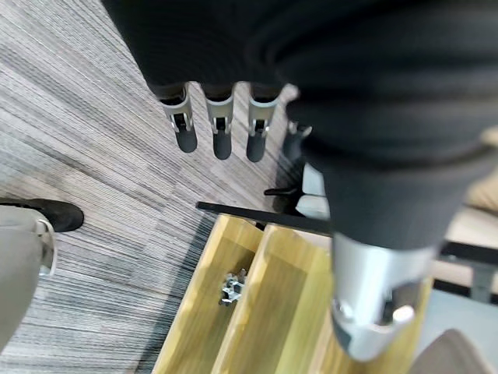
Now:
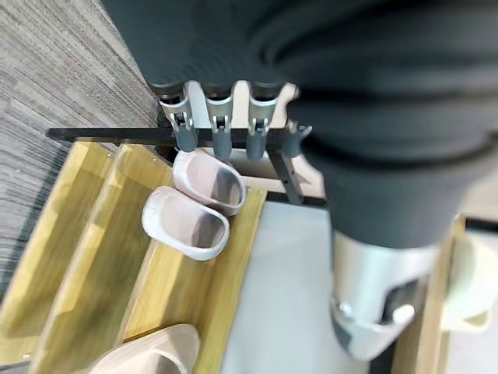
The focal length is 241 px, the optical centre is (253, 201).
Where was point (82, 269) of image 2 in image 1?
[229, 339]
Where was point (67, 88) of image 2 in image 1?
[211, 166]
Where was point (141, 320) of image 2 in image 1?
out of view
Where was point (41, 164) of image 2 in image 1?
[190, 231]
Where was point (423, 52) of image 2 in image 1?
on the gripper
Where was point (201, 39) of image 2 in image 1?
on the gripper
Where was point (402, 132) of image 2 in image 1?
on the gripper
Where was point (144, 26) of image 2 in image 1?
on the gripper
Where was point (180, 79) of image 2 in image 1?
on the gripper
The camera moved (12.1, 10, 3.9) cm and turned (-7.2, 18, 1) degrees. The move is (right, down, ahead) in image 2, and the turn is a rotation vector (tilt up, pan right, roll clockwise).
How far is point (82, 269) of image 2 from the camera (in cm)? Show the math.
In image 1: (229, 339)
Lens distortion: small
Corrected for the turn = (229, 339) rotated by (7.2, -18, -1) degrees = (154, 311)
Shift in x = 154 − 82 = 72 px
Pixels from centre = 154 − 253 = -99 px
Depth = (focal length × move right − pixels from centre × move ahead) ÷ shift = (241 × 12.1 − (-99) × 3.9) ÷ 72 = (2916.1 − (-386.1)) ÷ 72 = 3302.2 ÷ 72 = 45.9 cm
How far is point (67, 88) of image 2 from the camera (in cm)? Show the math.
In image 1: (211, 166)
Lens distortion: small
Corrected for the turn = (211, 166) rotated by (7.2, -18, -1) degrees = (122, 130)
Shift in x = 122 − 67 = 55 px
Pixels from centre = 122 − 253 = -131 px
Depth = (focal length × move right − pixels from centre × move ahead) ÷ shift = (241 × 12.1 − (-131) × 3.9) ÷ 55 = (2916.1 − (-510.9)) ÷ 55 = 3427 ÷ 55 = 62.3 cm
